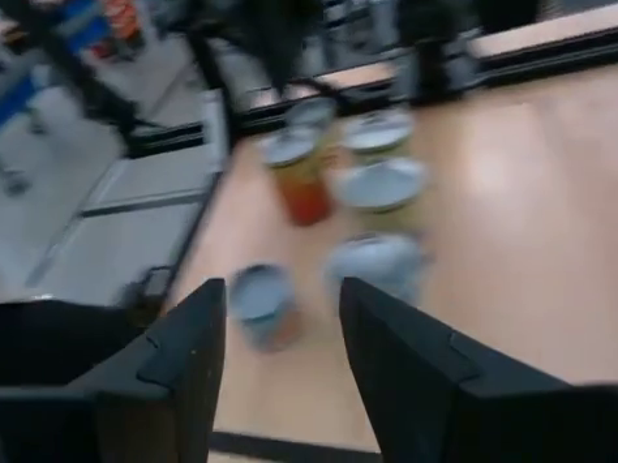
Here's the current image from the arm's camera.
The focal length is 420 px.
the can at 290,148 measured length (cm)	11.4
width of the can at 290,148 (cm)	5.1
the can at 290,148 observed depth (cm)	45.8
